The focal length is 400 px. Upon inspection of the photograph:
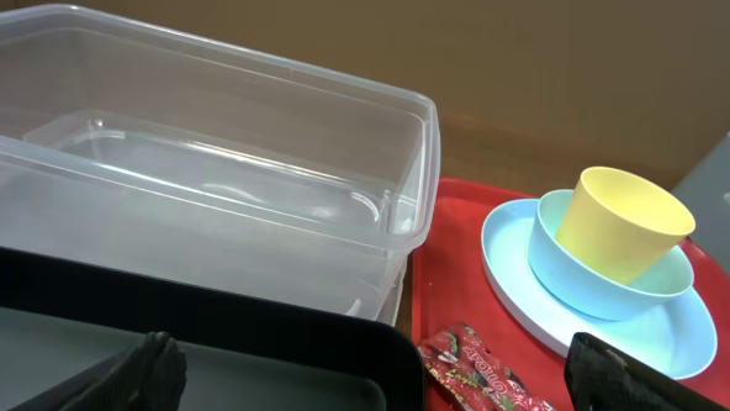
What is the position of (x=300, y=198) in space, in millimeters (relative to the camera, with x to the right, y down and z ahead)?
(-57, -6, 357)

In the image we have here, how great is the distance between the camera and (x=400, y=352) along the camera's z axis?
21.2 centimetres

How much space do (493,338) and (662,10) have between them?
48.6cm

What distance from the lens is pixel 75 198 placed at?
0.679ft

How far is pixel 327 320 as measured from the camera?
214 mm

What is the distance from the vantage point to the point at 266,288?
24.3 cm

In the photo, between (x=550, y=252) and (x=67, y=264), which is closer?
(x=67, y=264)

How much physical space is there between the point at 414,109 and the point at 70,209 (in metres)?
0.23

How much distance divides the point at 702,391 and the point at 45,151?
41.9 cm

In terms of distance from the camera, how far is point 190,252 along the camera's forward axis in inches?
9.10

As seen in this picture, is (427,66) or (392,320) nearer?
(392,320)

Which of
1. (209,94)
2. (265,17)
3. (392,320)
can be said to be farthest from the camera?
(265,17)

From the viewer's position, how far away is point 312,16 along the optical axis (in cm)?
53.8

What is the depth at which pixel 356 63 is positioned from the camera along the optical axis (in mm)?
568

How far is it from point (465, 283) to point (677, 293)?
0.468 ft

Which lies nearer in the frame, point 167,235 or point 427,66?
point 167,235

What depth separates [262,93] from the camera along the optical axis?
341mm

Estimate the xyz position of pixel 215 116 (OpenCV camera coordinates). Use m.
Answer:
(-0.135, -0.080, 0.367)

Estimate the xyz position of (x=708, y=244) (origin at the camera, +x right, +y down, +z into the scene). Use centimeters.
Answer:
(36.6, 4.2, 41.1)

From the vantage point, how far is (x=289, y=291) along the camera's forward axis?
241 millimetres

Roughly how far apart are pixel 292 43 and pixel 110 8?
25.5cm

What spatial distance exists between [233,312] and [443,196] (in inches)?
9.70

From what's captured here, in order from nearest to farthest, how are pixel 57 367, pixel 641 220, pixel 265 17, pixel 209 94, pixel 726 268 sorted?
pixel 57 367
pixel 641 220
pixel 209 94
pixel 726 268
pixel 265 17
